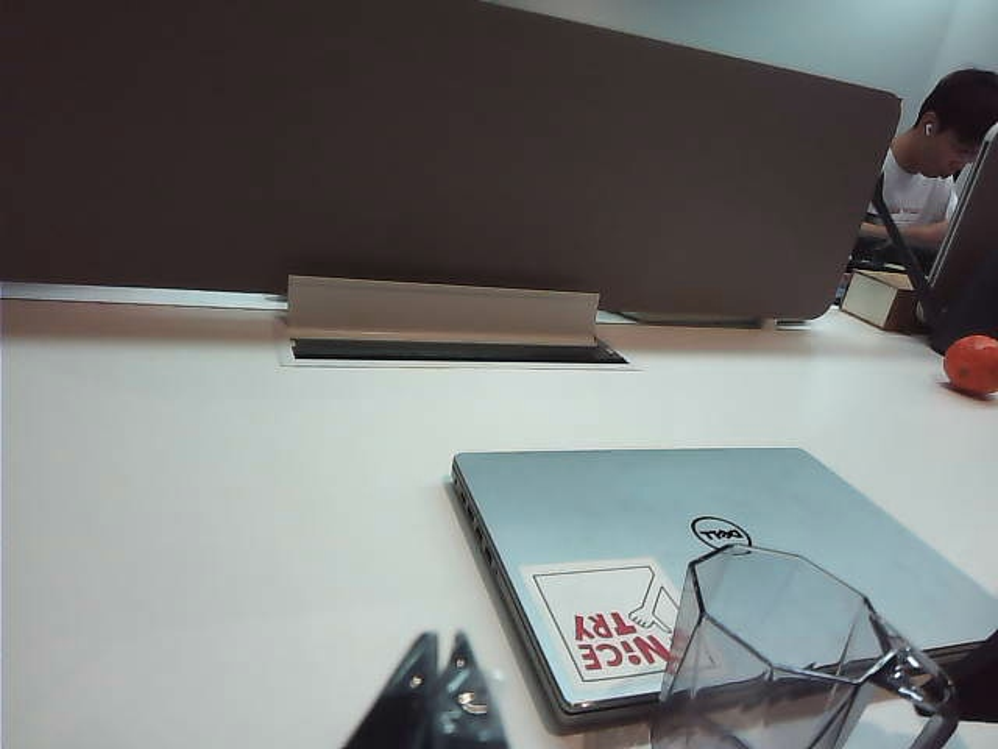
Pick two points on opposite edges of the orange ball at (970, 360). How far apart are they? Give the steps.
Physical size ~ 7.7 cm
Endpoints: (970, 336), (970, 395)
Apparent size = 395 - 336 = 59 px
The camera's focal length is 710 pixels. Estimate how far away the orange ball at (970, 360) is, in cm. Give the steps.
Distance from the camera = focal length * physical size / apparent size = 710 * 7.7 / 59 = 92.7 cm
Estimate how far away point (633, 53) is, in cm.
77.4
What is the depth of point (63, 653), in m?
0.330
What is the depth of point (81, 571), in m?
0.379
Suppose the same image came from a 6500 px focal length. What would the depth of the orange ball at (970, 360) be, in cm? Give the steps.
Distance from the camera = focal length * physical size / apparent size = 6500 * 7.7 / 59 = 848.3 cm
